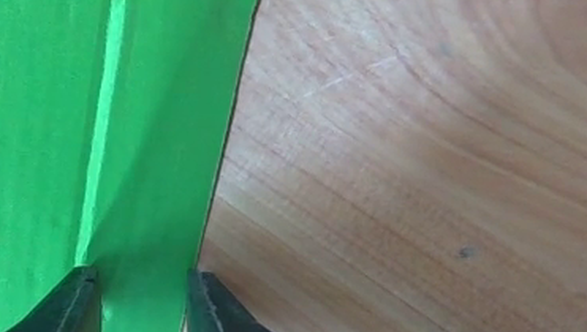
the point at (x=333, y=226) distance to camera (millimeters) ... 135
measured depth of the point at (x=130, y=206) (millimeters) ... 141
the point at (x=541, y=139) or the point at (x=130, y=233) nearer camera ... point at (x=541, y=139)
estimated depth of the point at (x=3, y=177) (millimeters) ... 133
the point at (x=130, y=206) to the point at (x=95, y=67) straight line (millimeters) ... 31
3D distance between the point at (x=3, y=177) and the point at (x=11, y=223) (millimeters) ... 11
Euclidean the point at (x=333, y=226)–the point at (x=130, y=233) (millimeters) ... 43
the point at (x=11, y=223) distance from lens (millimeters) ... 137
